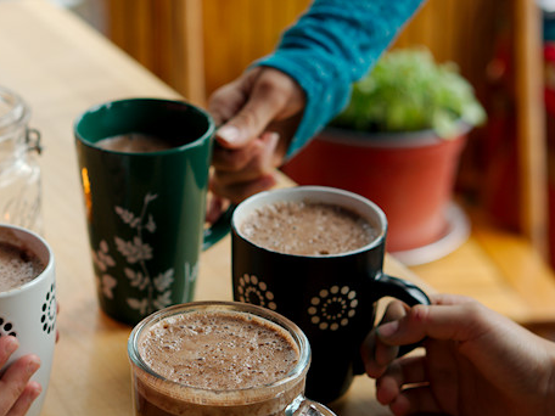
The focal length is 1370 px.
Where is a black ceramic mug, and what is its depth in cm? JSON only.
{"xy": [321, 286], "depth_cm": 76.2}
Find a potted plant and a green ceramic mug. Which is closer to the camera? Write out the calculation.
Potted plant: at (399, 144), depth: about 161.4 cm
Green ceramic mug: at (145, 201), depth: about 81.9 cm
Comparison: 81.9 < 161.4
Closer: green ceramic mug
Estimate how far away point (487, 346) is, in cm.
76.3
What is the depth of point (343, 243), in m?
0.794
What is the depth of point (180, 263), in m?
0.850
